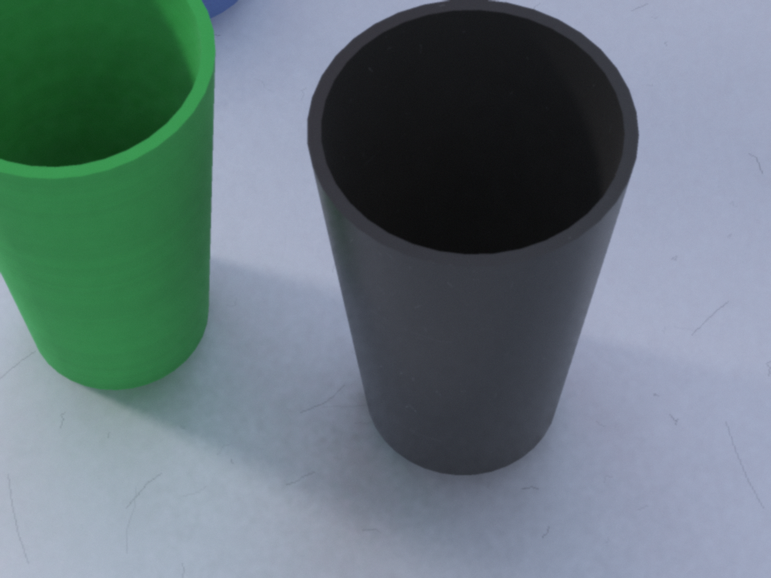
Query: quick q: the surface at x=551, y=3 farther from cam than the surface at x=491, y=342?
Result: Yes.
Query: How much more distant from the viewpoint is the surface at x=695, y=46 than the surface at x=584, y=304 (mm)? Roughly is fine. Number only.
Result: 126
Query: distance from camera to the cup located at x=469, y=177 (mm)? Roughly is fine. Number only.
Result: 516
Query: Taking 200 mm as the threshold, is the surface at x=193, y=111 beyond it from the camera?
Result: Yes.
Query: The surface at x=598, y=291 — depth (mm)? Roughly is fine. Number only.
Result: 564
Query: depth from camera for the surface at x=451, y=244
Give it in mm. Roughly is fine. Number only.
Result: 536
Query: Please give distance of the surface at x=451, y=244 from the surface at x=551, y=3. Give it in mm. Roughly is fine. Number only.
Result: 111
